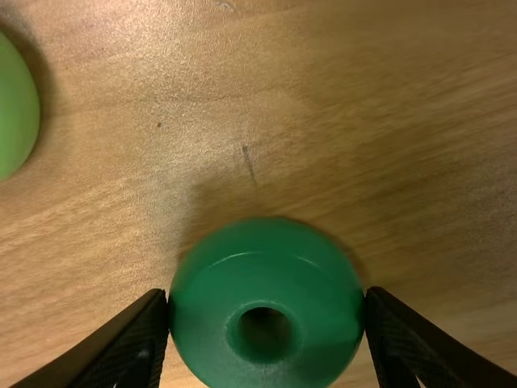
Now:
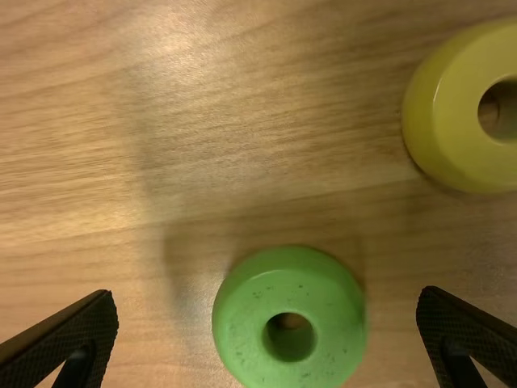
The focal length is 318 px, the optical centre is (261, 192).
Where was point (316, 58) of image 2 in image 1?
out of view
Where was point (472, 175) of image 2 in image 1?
out of view
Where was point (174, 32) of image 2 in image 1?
out of view
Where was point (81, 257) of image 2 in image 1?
out of view
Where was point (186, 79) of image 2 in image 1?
out of view
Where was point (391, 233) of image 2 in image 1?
out of view
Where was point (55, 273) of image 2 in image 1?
out of view
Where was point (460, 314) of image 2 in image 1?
on the gripper
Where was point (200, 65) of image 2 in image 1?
out of view
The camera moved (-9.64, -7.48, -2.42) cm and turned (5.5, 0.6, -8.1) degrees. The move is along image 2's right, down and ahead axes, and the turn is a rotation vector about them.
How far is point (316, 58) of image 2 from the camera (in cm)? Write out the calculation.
Match in image 1: out of view, so can't triangulate
Depth by eye ≈ 10.2 cm
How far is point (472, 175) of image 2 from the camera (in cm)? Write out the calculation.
Match in image 1: out of view, so can't triangulate
Depth by eye ≈ 8.7 cm
